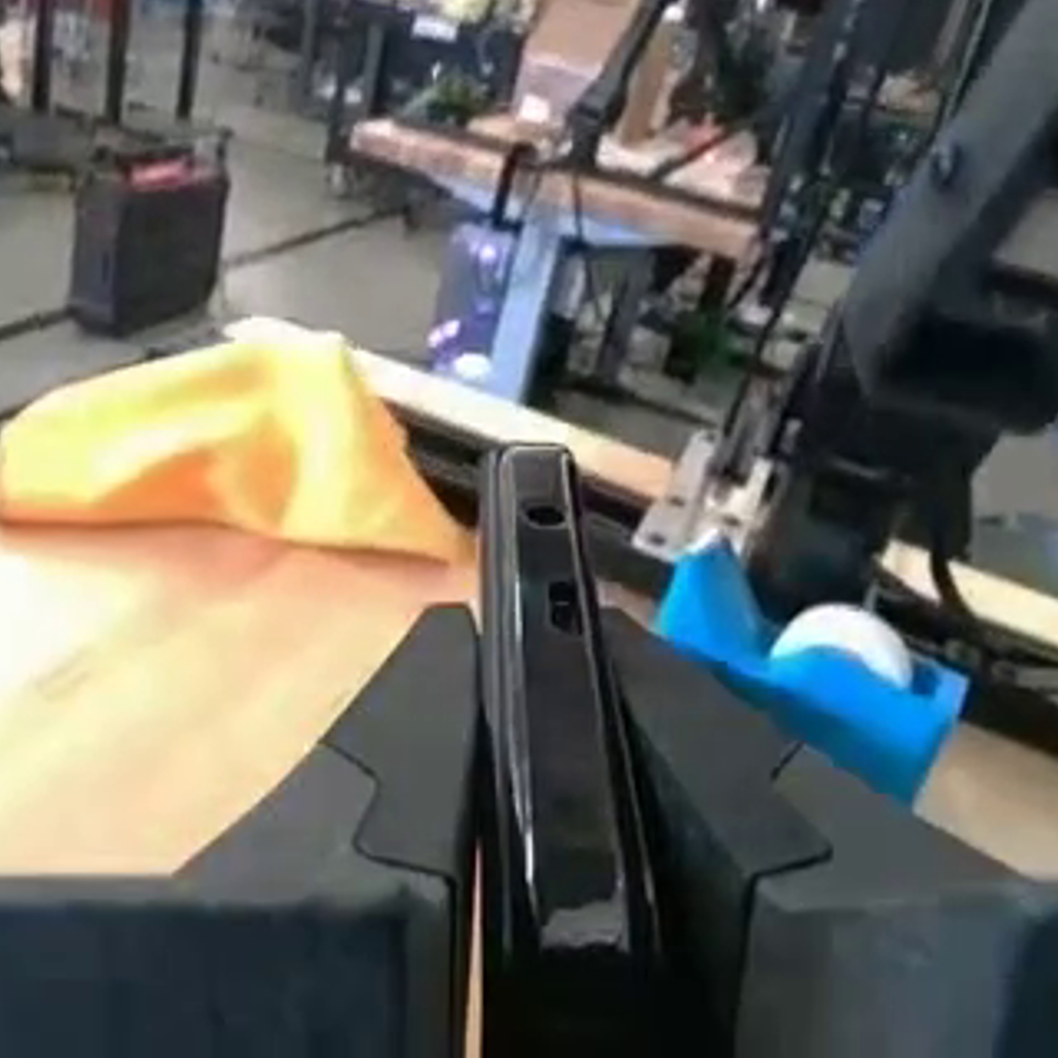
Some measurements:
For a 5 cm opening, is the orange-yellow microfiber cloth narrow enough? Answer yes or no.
no
